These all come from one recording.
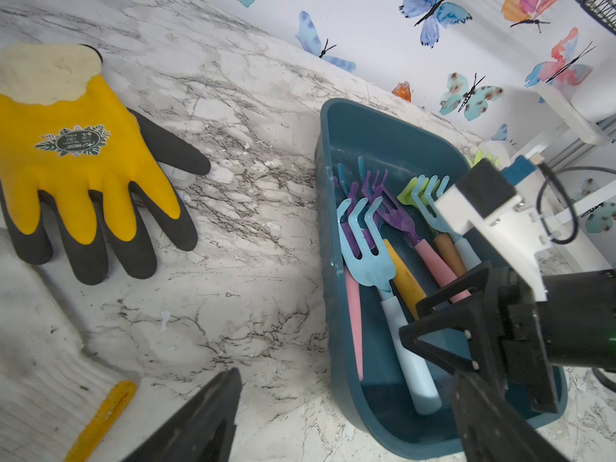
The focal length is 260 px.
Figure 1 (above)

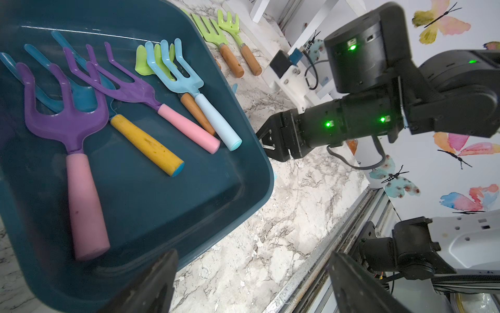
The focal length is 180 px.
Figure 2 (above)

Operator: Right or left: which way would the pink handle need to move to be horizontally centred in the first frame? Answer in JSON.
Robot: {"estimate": "left"}
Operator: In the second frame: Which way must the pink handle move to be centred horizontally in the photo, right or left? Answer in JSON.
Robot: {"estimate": "right"}
